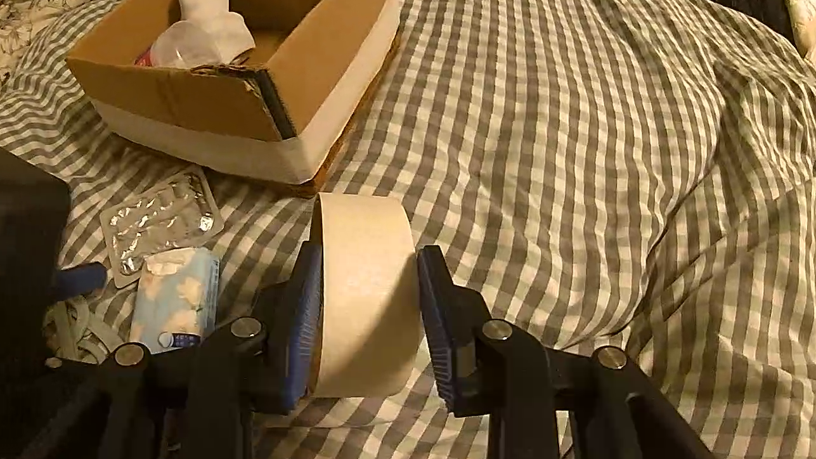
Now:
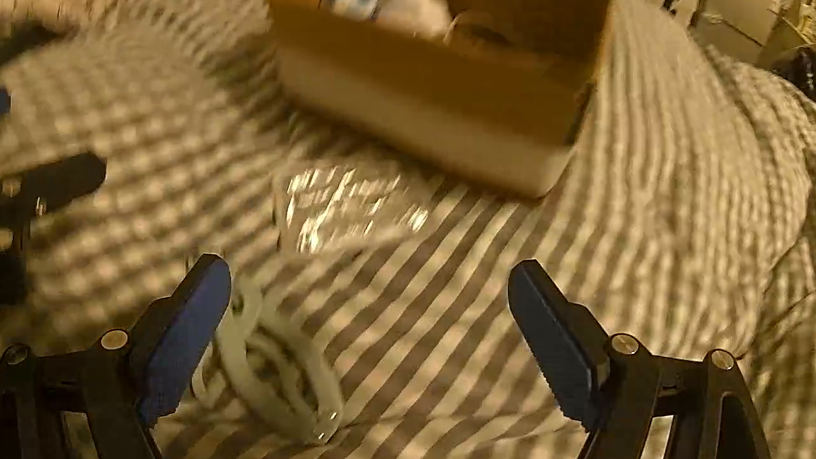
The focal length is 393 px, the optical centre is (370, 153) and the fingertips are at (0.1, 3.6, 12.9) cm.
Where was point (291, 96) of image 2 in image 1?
[119, 134]
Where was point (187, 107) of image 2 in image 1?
[44, 164]
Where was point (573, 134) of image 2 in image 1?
[288, 125]
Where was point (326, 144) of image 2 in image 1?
[144, 171]
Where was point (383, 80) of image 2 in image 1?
[145, 110]
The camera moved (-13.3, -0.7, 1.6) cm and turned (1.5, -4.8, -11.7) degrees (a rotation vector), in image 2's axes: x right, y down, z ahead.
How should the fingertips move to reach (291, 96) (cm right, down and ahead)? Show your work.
In image 1: (119, 134)
Lens distortion: too large to triangulate
Depth ≈ 30.3 cm
Right of the camera ≈ -6.2 cm
Down from the camera ≈ -4.5 cm
Offset = (right, down, depth) − fingertips = (-6.2, -4.5, 30.3) − (0.1, 3.6, 12.9) = (-6.3, -8.1, 17.4) cm
If I closed now, would that point be between the fingertips? no
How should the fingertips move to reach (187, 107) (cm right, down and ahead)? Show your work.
In image 1: (44, 164)
Lens distortion: too large to triangulate
Depth ≈ 26.5 cm
Right of the camera ≈ -13.4 cm
Down from the camera ≈ -3.4 cm
Offset = (right, down, depth) − fingertips = (-13.4, -3.4, 26.5) − (0.1, 3.6, 12.9) = (-13.5, -7.0, 13.6) cm
If I closed now, would that point be between the fingertips? no
